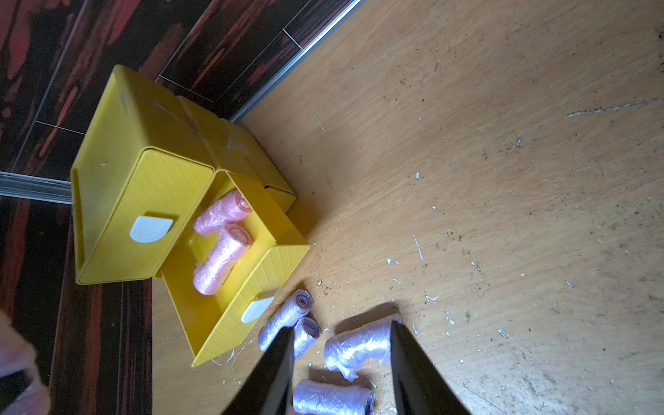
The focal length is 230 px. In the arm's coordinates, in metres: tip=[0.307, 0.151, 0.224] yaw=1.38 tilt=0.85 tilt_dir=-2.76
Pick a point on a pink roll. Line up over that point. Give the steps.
Pink roll: at (233, 244)
Spot straight below the gripper: (434, 289)
Error right in the picture ≈ -0.227 m
Error up in the picture ≈ 0.049 m
Picture right, in the arm's axes = (cos(yaw), sin(yaw)) = (cos(1.38), sin(1.38)) = (0.190, 0.982)
Picture up, in the arm's axes = (-sin(yaw), cos(yaw)) = (-0.982, 0.190)
Move = error right × picture right + error up × picture up = -0.227 × (0.190, 0.982) + 0.049 × (-0.982, 0.190) = (-0.091, -0.214) m
Target = tip + move = (0.307, 0.151) + (-0.091, -0.214) = (0.216, -0.063) m
Distance to move = √((-0.091)² + (-0.214)²) = 0.233 m
Lined up to begin with (within 0.02 m)? 0.233 ≥ 0.02, so no
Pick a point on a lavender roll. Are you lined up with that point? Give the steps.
Lavender roll: at (358, 344)
Spot straight below the gripper: (434, 289)
Error right in the picture ≈ -0.086 m
Error up in the picture ≈ -0.062 m
Picture right, in the arm's axes = (cos(yaw), sin(yaw)) = (cos(1.38), sin(1.38)) = (0.190, 0.982)
Picture up, in the arm's axes = (-sin(yaw), cos(yaw)) = (-0.982, 0.190)
Move = error right × picture right + error up × picture up = -0.086 × (0.190, 0.982) + (-0.062) × (-0.982, 0.190) = (0.045, -0.096) m
Target = tip + move = (0.307, 0.151) + (0.045, -0.096) = (0.352, 0.055) m
Distance to move = √(0.045² + (-0.096)²) = 0.106 m
Lined up (within 0.02 m)? 0.106 ≥ 0.02, so no
